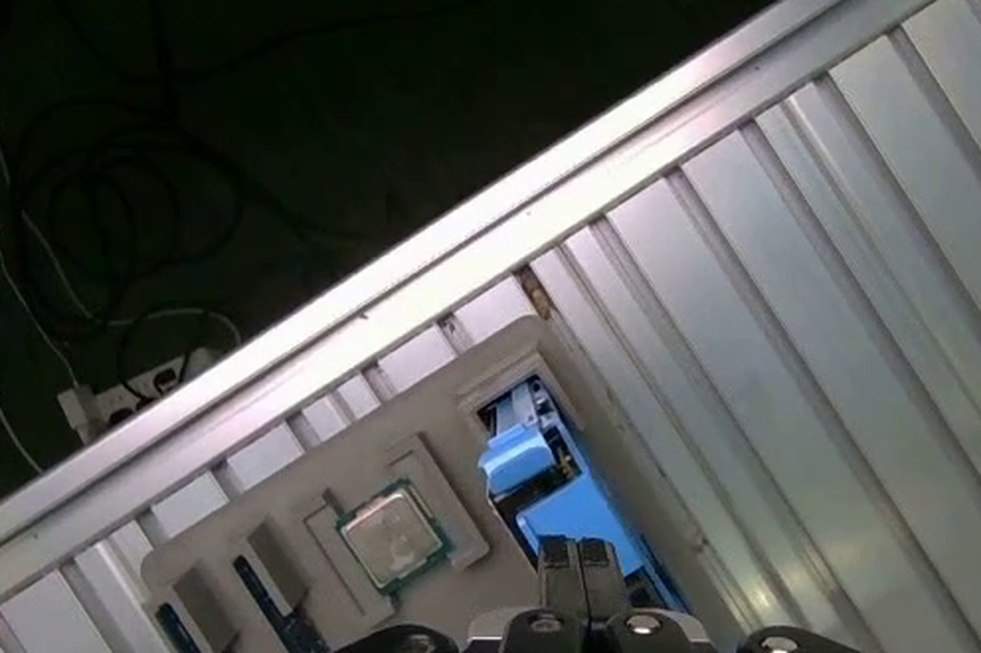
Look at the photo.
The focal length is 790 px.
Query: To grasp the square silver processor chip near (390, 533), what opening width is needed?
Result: 34 millimetres
